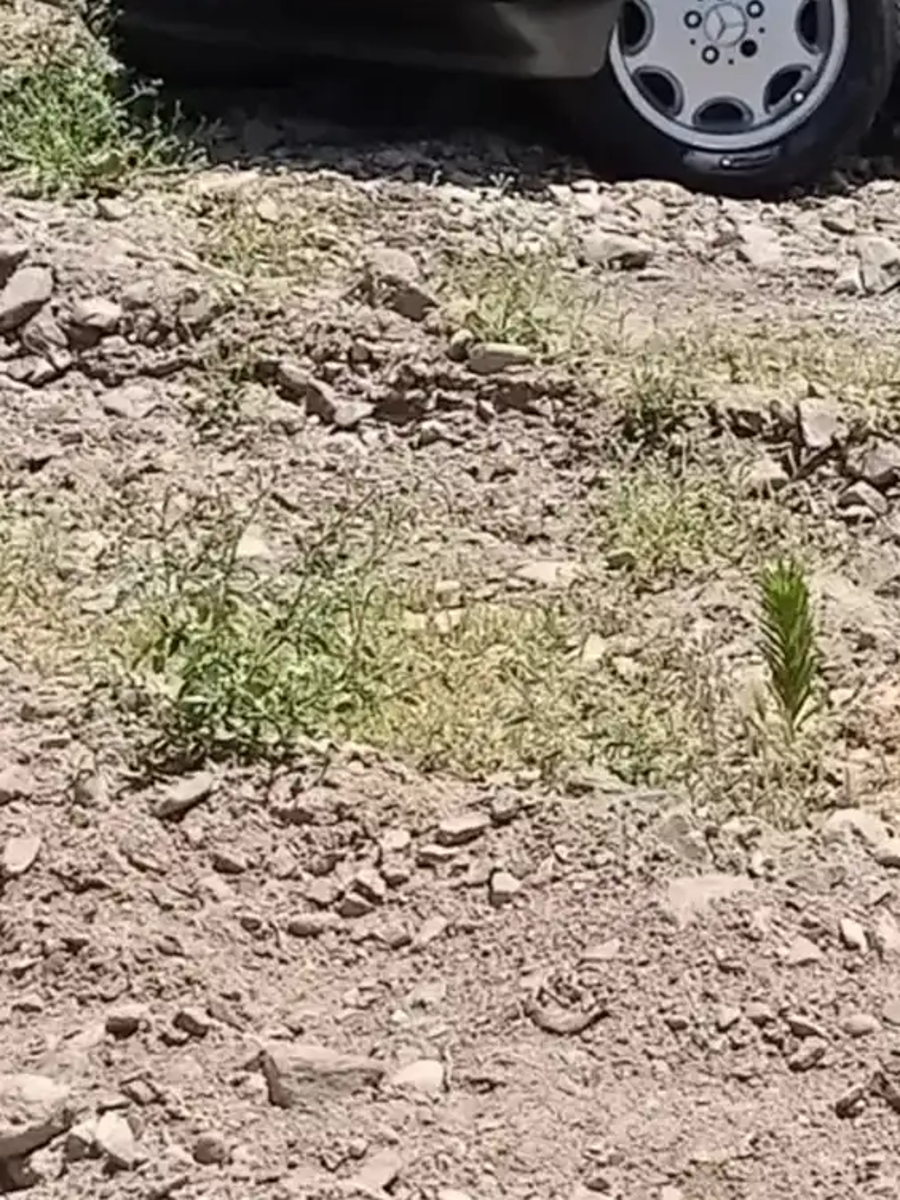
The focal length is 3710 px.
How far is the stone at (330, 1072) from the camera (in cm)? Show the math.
Opposite edges: (265, 1091), (385, 1067)
Real span ≈ 13.7 cm
Span in the image = √((385 - 265)² + (1091 - 1067)²) = 122 px
Depth = focal length × real span / span in the image = 3710 × 13.7 / 122 = 416.6 cm
